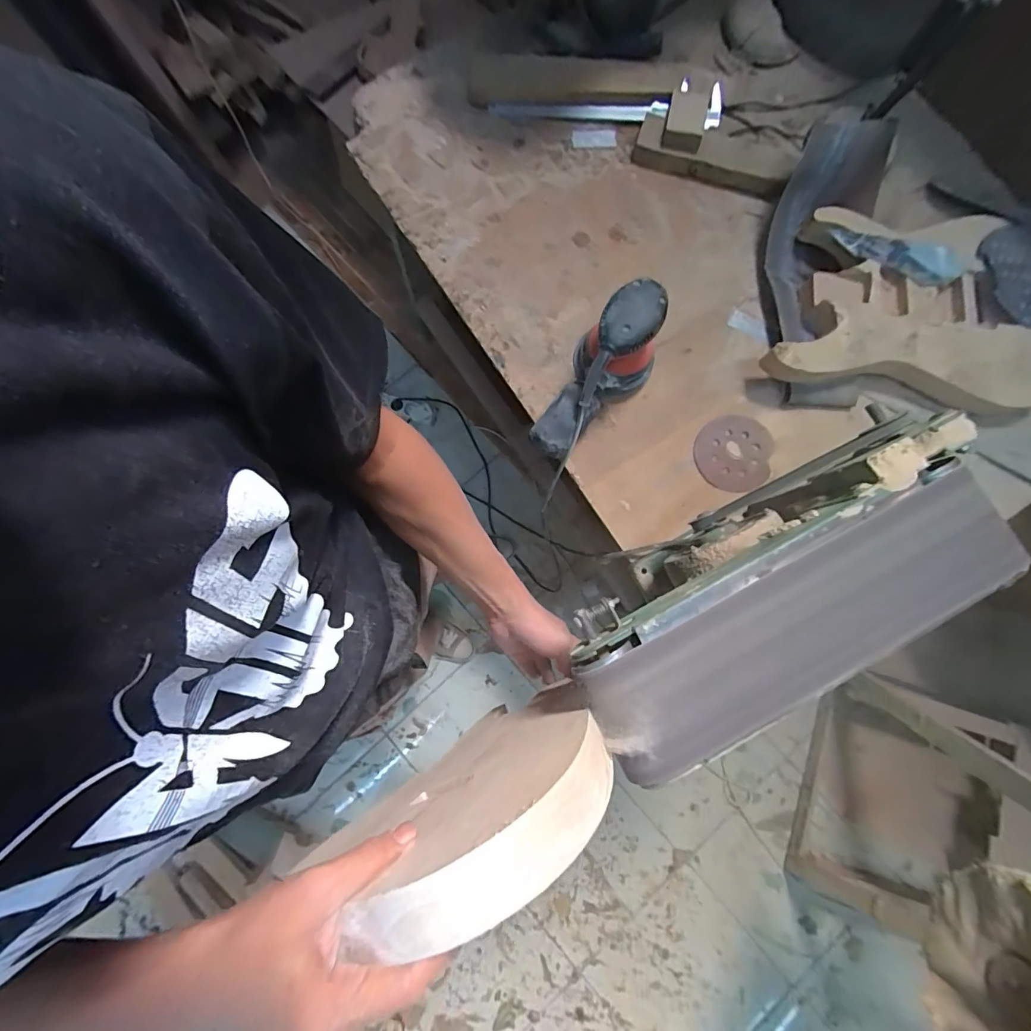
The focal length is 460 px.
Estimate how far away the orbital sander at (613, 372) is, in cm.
63.3
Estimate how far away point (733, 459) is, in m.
0.683
